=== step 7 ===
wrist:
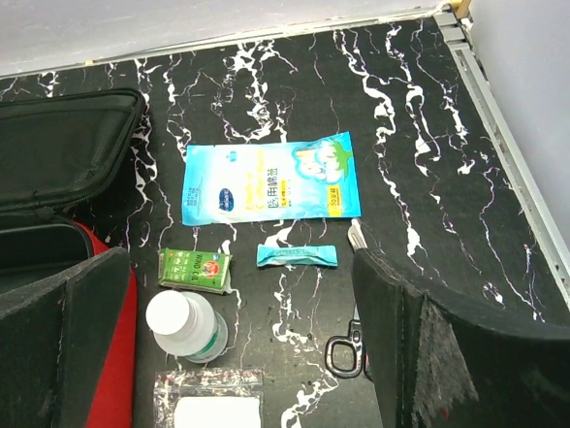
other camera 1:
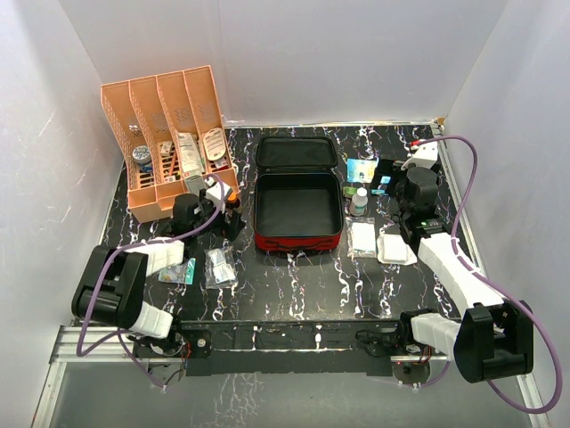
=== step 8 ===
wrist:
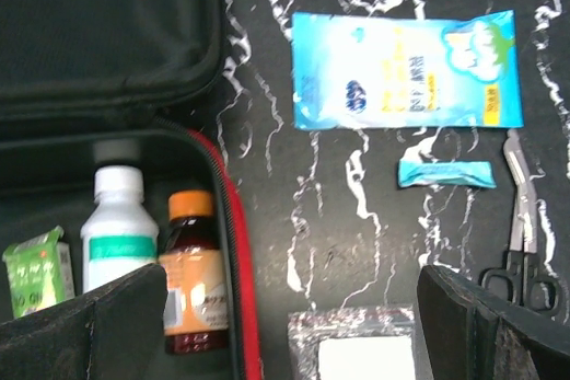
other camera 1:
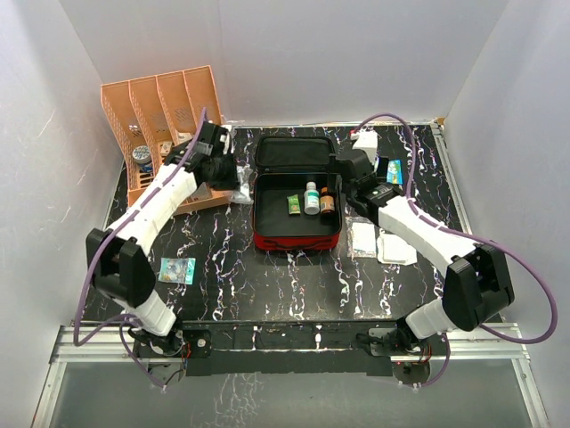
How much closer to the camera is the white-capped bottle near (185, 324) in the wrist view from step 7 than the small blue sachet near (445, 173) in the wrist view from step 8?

0.079 m

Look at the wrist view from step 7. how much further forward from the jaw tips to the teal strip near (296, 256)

0.108 m

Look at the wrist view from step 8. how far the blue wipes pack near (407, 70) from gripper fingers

0.236 m

